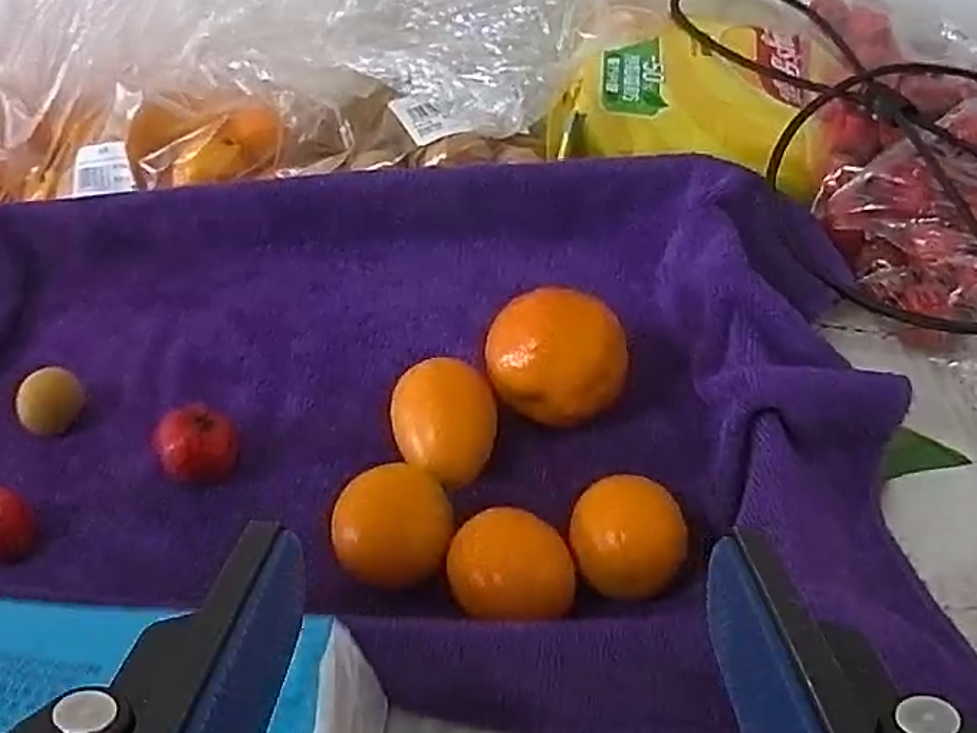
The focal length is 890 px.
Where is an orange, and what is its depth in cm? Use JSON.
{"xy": [556, 361], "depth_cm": 26.2}
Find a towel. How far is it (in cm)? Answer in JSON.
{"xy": [285, 303], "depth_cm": 34.6}
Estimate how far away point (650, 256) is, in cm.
33.3
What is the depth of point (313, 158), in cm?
37.3
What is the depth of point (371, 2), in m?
0.360
